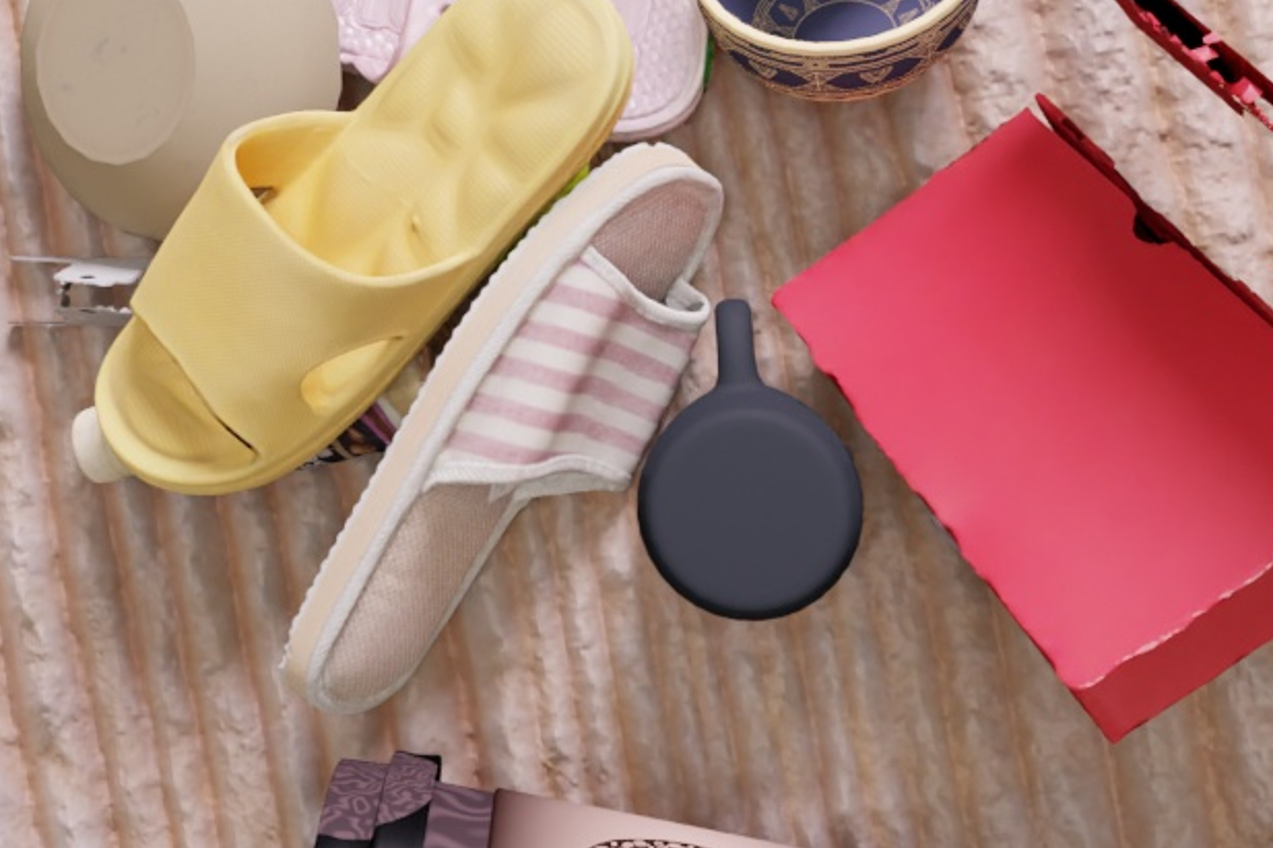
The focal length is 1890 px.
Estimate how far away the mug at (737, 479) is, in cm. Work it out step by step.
Edges: (741, 298), (741, 620)
Physical size: about 12.4 cm
Size in the image = 620 - 298 = 322 px
Depth = focal length * physical size / size in the image = 1890 * 12.4 / 322 = 72.8 cm
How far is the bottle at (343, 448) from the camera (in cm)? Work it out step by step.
Edges: (69, 449), (421, 390)
Physical size: about 14.7 cm
Size in the image = sqrt((421 - 69)^2 + (449 - 390)^2) = 357 px
Depth = focal length * physical size / size in the image = 1890 * 14.7 / 357 = 77.8 cm
